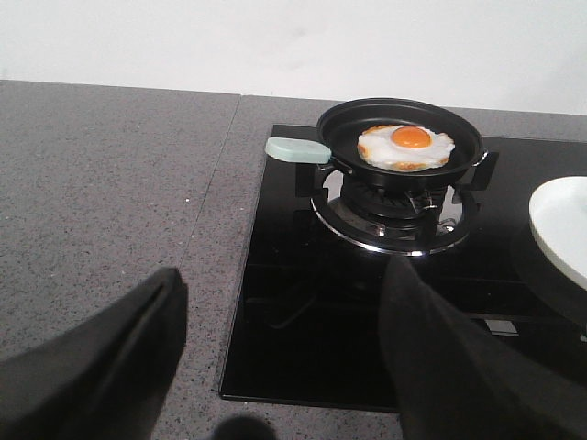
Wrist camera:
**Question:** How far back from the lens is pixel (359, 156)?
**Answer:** It's roughly 45.5 cm from the lens.

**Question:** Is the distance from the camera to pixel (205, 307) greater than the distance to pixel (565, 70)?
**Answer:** No

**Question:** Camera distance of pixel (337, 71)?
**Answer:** Estimated at 69.7 cm.

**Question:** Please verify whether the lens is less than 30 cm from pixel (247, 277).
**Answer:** No

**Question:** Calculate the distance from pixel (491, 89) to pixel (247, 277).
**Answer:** About 51.2 cm.

